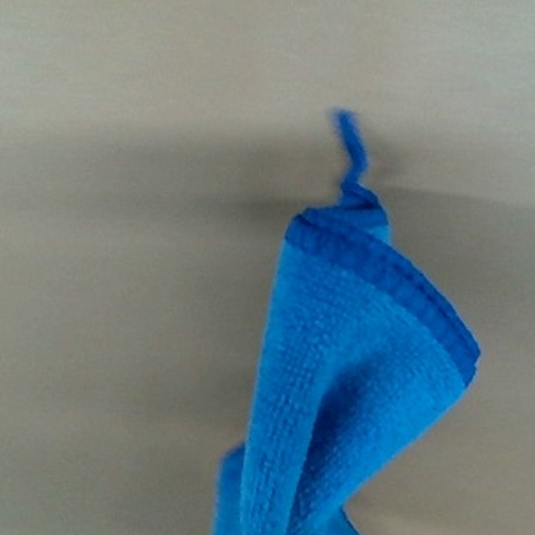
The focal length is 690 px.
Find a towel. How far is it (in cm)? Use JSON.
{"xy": [368, 354], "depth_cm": 14.4}
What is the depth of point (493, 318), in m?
0.269
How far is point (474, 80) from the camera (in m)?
0.246
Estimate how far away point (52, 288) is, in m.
0.302
